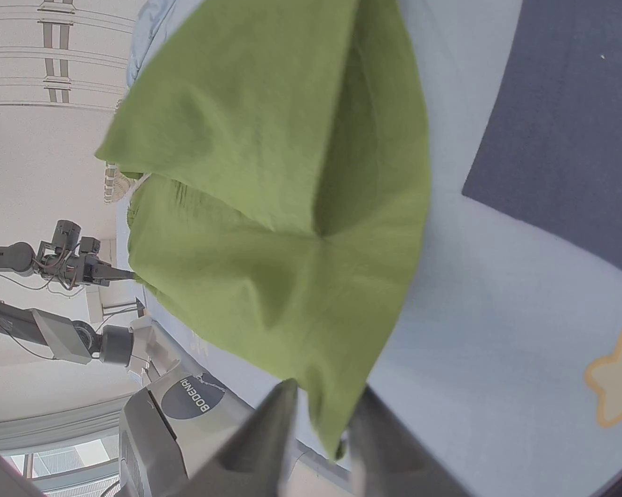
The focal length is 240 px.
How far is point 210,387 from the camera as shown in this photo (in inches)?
9.54

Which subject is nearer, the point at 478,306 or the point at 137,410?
the point at 478,306

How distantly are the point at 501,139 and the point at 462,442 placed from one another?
0.125 m

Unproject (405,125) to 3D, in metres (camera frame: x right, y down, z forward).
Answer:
(0.038, -0.049, 0.088)

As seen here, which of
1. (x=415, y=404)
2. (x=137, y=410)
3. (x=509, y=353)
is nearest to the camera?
(x=509, y=353)

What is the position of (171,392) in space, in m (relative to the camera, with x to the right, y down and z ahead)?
(-0.165, 0.168, 0.235)

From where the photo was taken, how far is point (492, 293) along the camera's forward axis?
2.95 inches

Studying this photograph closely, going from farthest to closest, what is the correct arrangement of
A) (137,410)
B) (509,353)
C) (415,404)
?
(137,410), (415,404), (509,353)

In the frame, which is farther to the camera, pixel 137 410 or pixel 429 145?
pixel 137 410

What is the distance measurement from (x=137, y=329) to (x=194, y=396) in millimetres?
310

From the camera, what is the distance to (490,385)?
7.3cm

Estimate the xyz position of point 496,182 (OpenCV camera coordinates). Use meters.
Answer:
(0.065, -0.024, 0.072)

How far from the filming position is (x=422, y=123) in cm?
8.6

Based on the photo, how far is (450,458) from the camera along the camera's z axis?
0.263 ft

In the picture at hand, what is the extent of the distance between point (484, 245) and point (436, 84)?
0.226 ft

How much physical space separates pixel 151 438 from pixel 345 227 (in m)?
0.263

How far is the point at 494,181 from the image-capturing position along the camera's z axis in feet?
0.237

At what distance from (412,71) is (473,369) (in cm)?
12.5

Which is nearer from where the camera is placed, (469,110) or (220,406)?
(469,110)

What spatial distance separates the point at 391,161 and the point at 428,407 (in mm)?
108

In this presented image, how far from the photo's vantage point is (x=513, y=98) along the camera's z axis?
0.063 meters

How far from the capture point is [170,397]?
227mm

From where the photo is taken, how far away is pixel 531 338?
2.52 inches
